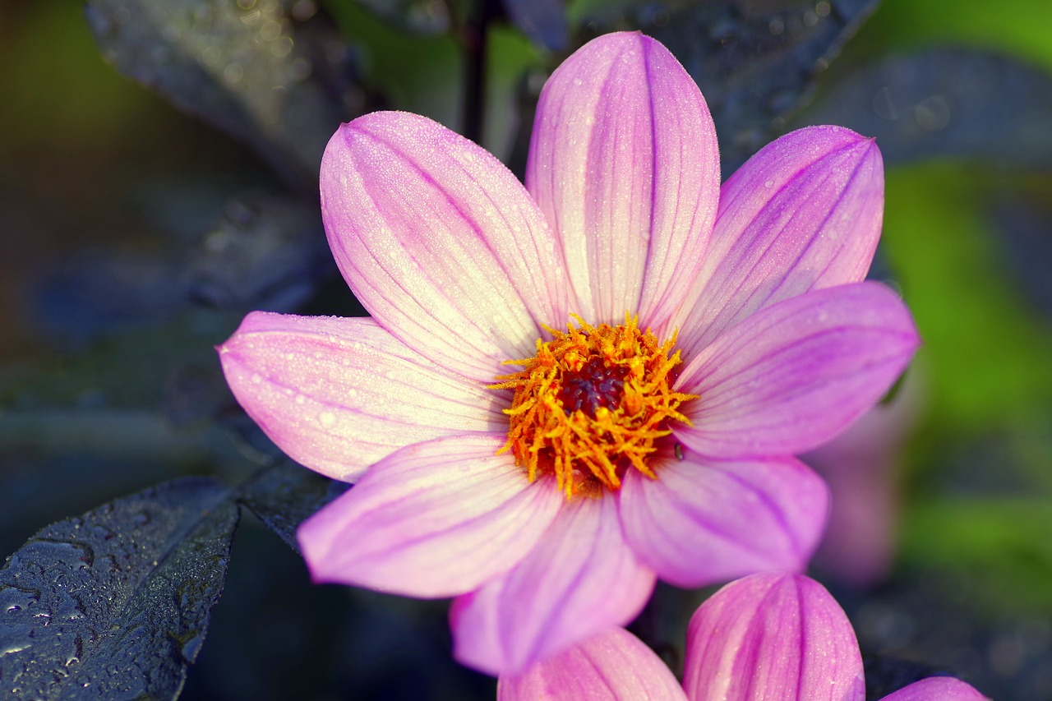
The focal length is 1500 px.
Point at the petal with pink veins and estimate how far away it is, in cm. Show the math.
Position in the image: (625, 176)
Edge pixels: (615, 34), (642, 325)
Apparent size = √((642 − 615)² + (325 − 34)²) = 292 px
Physical size ≈ 3.6 cm
Distance = focal length × physical size / apparent size = 1500 × 3.6 / 292 = 18.5 cm
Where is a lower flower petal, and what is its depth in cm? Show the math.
Position in the image: (345, 392)
Edge pixels: (219, 358), (505, 423)
Apparent size = √((505 − 219)² + (423 − 358)²) = 293 px
Physical size ≈ 3.4 cm
Distance = focal length × physical size / apparent size = 1500 × 3.4 / 293 = 17.4 cm
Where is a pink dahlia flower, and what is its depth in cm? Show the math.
Position in the image: (577, 355)
Edge pixels: (303, 528), (882, 207)
Apparent size = √((882 − 303)² + (528 − 207)²) = 662 px
Physical size ≈ 7.9 cm
Distance = focal length × physical size / apparent size = 1500 × 7.9 / 662 = 17.9 cm
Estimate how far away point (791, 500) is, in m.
0.156
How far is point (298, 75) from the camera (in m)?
0.217
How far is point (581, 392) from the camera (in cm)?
18.9
